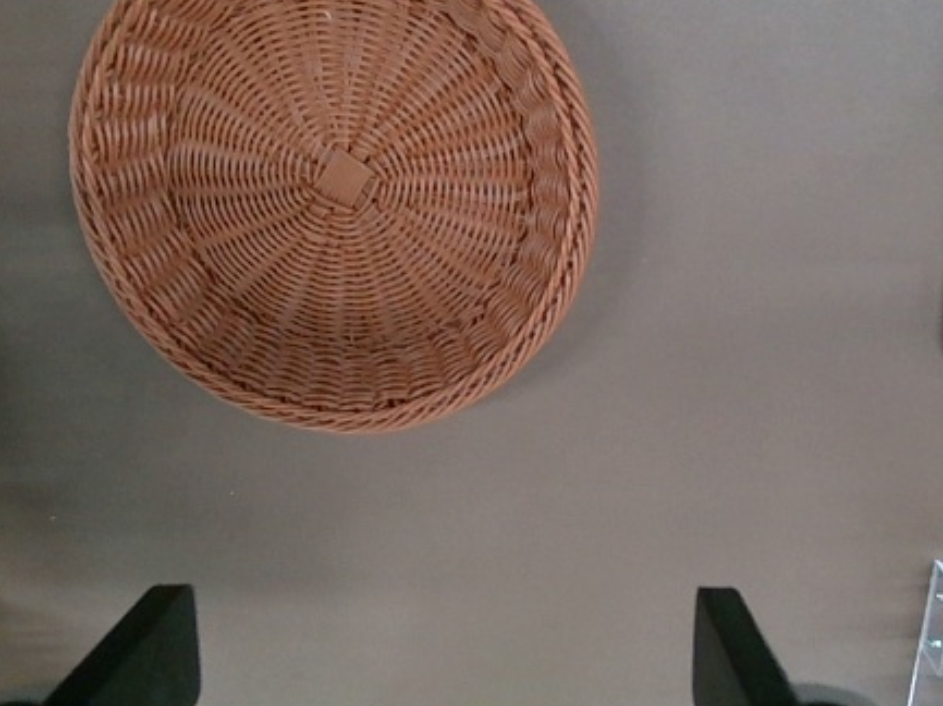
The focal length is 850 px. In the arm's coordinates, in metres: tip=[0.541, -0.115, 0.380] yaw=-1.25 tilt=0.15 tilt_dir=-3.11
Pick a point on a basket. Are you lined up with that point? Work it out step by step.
Basket: pixel (332, 149)
Going straight down, the gripper lands at: (517, 233)
Offset right in the picture ≈ -0.109 m
Offset up in the picture ≈ 0.051 m
Picture right, in the arm's axes = (cos(yaw), sin(yaw)) = (cos(-1.25), sin(-1.25)) = (0.315, -0.949)
Picture up, in the arm's axes = (-sin(yaw), cos(yaw)) = (0.949, 0.315)
Move = offset right × picture right + offset up × picture up = -0.109 × (0.315, -0.949) + 0.051 × (0.949, 0.315) = (0.014, 0.120) m
New position = tip + move = (0.541, -0.115) + (0.014, 0.120) = (0.555, 0.005) m
Distance to move = √(0.014² + 0.120²) = 0.121 m
Lined up (within 0.02 m)? 0.121 ≥ 0.02, so no
